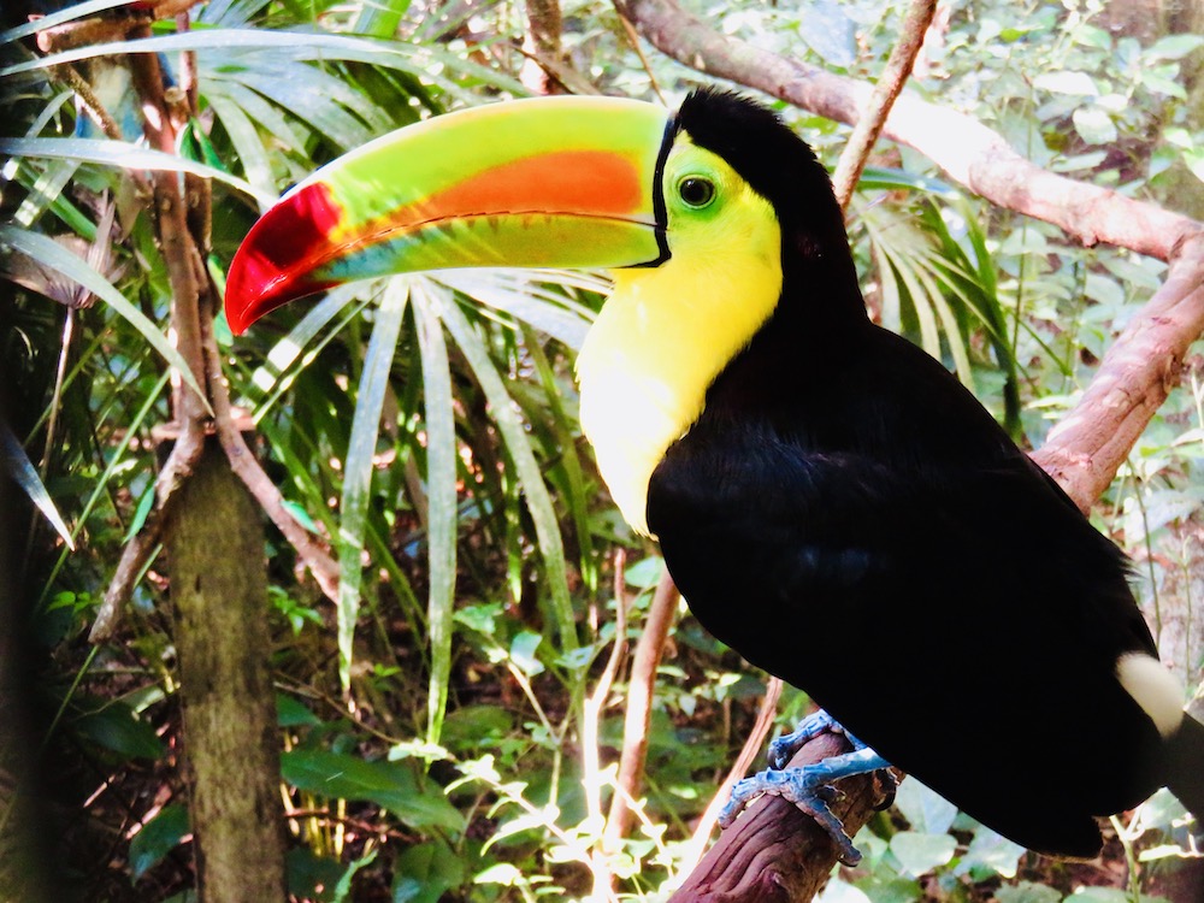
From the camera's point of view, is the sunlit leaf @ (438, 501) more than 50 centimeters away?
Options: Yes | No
Yes

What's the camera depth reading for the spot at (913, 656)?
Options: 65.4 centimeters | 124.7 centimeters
65.4 centimeters

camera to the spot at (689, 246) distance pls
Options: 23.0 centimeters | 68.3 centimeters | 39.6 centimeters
68.3 centimeters

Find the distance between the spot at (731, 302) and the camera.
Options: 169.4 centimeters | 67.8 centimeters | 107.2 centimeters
67.8 centimeters

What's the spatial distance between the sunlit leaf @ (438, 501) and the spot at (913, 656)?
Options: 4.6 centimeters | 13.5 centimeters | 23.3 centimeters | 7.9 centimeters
23.3 centimeters

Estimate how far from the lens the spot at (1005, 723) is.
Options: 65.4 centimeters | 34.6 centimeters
65.4 centimeters

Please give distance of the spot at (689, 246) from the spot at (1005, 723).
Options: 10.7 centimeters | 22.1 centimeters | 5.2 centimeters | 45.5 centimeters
22.1 centimeters

